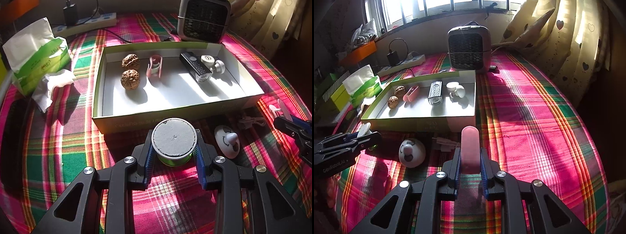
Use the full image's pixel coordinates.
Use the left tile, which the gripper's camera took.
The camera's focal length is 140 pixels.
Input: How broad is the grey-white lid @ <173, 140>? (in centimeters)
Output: 3.4 centimeters.
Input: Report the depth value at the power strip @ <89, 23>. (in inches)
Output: 12.1 inches.
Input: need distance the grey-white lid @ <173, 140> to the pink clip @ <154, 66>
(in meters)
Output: 0.151 meters.
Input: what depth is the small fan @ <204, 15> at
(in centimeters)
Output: 26.3 centimeters.
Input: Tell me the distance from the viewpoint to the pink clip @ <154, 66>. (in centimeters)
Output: 22.0 centimeters.
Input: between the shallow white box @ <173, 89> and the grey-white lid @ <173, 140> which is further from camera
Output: The shallow white box.
